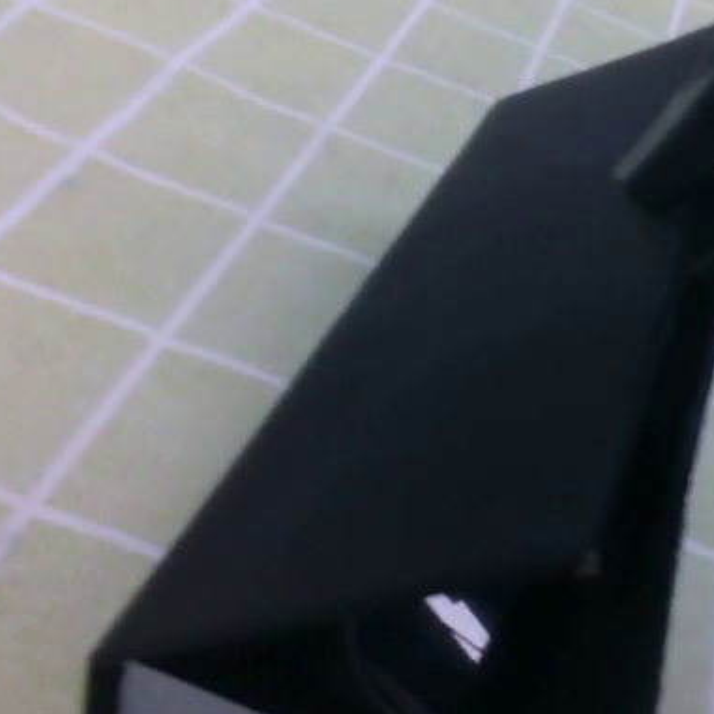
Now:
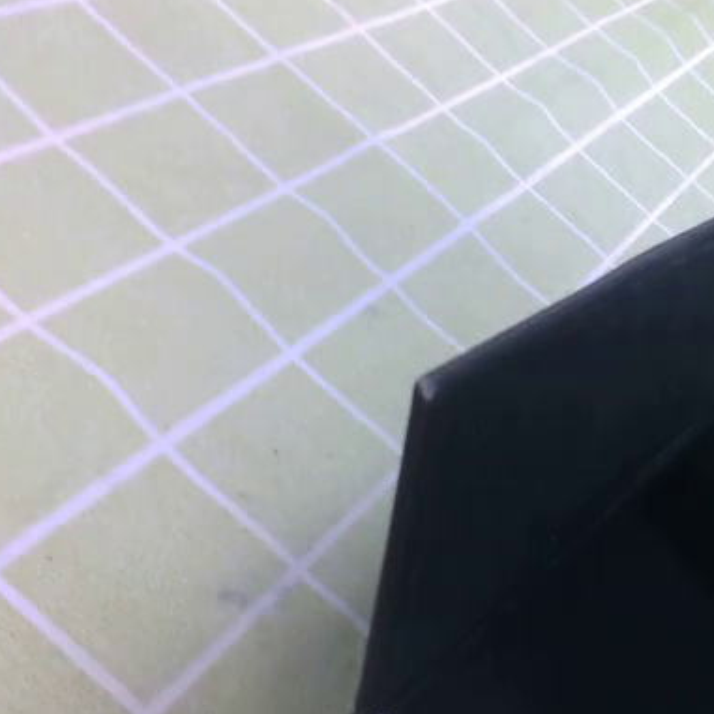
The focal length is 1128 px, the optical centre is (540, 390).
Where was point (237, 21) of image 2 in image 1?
out of view
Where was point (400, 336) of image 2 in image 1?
[115, 203]
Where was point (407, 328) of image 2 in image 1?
[124, 192]
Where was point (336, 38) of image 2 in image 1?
out of view
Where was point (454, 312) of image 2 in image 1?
[185, 157]
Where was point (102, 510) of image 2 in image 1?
out of view
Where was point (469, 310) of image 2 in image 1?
[206, 150]
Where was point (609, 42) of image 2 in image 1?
out of view
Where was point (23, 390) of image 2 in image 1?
out of view
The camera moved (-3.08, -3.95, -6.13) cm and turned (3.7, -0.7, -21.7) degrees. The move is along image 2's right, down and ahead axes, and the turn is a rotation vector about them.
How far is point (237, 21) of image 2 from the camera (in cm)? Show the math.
In image 1: out of view, so can't triangulate
Depth by eye ≈ 35.5 cm
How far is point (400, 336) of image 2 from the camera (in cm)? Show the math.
In image 1: (115, 203)
Lens distortion: small
Without the rotation = (115, 203) rotated by (-3.7, 0.7, 21.7) degrees = (220, 138)
Disparity in y = 138 - 336 = -198 px
Pixels from centre = 138 - 390 = -252 px
Depth = (focal length × move down - pixels from centre × move ahead) / disparity = (1128 × (-3.95) - (-252) × (-6.13)) / (-198) = (-4455.6 - 1544.76) / (-198) = -6000.36 / (-198) = 30.3 cm
